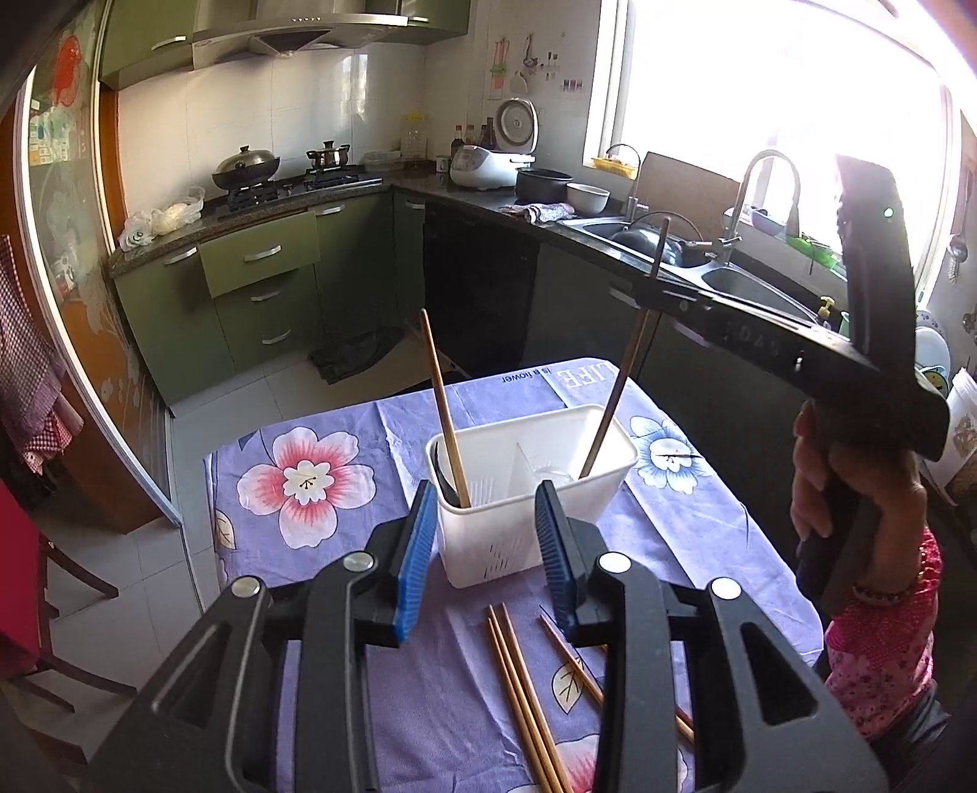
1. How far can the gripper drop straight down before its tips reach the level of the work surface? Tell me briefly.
The tips are 23.1 cm up.
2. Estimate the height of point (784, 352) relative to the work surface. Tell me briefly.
Its height is 30.0 cm.
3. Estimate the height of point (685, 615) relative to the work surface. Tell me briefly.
Its height is 27.3 cm.
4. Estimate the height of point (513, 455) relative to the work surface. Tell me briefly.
It's 12.6 cm up.
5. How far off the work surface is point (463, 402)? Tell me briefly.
It's 0.0 cm up.
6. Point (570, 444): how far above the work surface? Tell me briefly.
Its height is 12.5 cm.
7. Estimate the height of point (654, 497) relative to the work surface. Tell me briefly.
Its height is 0.0 cm.
